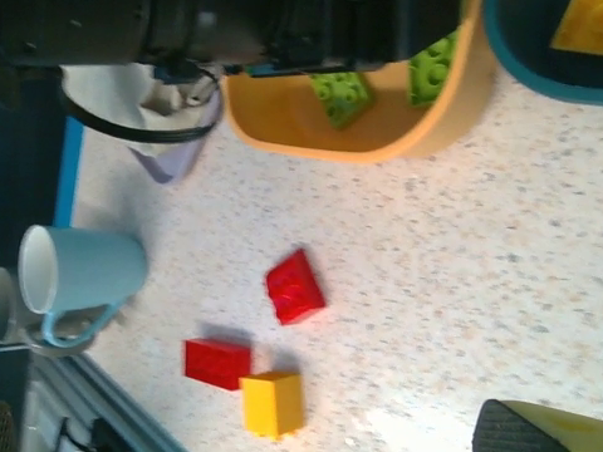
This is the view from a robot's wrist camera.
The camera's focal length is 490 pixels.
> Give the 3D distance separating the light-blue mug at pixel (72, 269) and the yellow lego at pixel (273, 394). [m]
Best guess: 0.219 m.
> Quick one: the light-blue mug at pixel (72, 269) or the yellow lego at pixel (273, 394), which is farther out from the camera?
Farther: the light-blue mug
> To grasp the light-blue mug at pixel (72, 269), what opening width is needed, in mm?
I'd put it at 112 mm.
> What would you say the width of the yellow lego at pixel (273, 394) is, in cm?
Around 4.3 cm, I'd say.
